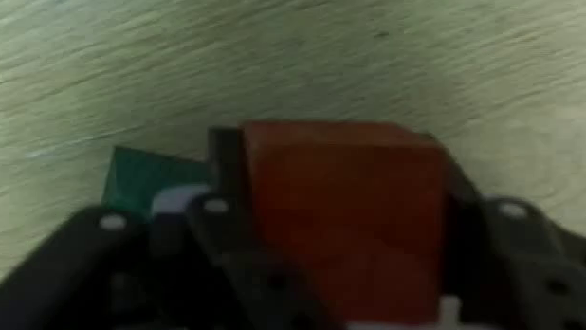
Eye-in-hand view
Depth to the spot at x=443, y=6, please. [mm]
254 mm
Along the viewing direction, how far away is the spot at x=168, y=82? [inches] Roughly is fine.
9 in
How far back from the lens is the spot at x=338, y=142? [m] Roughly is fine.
0.14 m
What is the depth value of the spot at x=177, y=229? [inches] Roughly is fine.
5 in
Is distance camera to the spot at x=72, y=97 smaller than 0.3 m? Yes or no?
Yes
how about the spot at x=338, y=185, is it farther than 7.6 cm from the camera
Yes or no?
Yes
